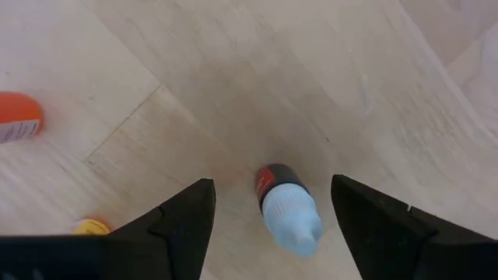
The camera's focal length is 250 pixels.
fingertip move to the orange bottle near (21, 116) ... 10cm left, then 3cm up, then 1cm back.
